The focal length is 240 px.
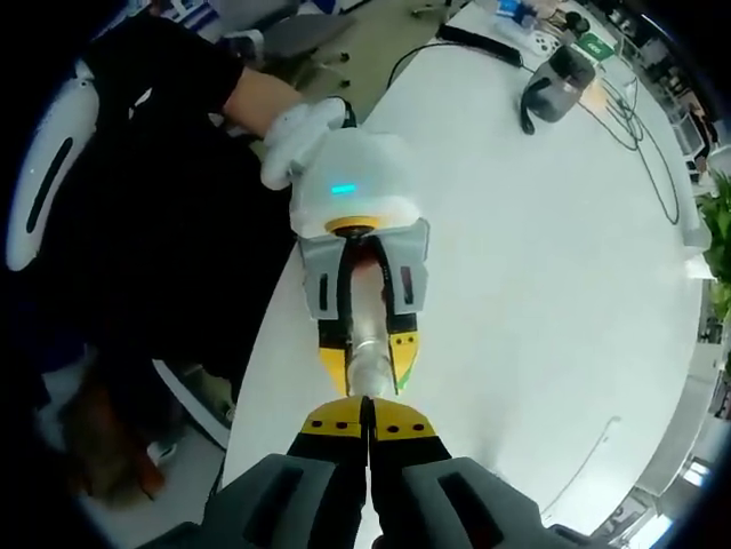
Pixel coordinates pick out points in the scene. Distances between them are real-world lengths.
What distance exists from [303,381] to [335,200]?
0.638 feet

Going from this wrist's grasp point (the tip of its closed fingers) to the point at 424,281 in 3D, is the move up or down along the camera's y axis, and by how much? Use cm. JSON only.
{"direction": "up", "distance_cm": 5.6}

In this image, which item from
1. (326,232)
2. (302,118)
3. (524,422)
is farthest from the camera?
(524,422)

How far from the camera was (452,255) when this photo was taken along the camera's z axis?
9.25 inches

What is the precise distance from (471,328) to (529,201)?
0.17 meters

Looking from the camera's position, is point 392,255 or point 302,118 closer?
point 302,118

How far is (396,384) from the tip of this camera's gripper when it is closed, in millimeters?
50

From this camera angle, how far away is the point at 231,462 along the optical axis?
219 mm

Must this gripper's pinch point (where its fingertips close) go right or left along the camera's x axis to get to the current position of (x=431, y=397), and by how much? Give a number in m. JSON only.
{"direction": "right", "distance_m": 0.044}

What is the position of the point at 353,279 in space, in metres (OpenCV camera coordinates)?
(-0.021, -0.004, 0.229)

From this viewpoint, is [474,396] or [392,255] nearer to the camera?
[392,255]

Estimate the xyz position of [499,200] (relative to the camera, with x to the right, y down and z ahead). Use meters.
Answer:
(0.142, -0.094, 0.240)

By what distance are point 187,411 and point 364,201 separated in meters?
0.45

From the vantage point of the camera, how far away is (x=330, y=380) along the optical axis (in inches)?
8.81

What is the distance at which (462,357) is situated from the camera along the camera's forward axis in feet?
0.72

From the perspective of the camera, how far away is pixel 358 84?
1070 mm

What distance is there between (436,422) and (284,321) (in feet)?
0.61

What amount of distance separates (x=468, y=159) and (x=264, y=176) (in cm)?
23.2

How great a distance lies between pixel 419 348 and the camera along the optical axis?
22.3 centimetres

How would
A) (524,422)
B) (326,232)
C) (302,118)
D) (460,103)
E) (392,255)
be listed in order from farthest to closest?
(460,103) > (524,422) > (392,255) > (326,232) > (302,118)

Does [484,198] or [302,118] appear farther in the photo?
[484,198]

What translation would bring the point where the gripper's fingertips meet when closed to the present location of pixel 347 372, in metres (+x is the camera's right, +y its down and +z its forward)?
(-0.031, 0.009, 0.040)

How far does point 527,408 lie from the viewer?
20.8 centimetres

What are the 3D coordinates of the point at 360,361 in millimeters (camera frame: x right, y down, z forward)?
(-11, 55, 165)

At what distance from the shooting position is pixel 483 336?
8.75 inches

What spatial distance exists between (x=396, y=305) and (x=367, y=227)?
0.07 meters

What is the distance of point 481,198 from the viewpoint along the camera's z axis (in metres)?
0.24
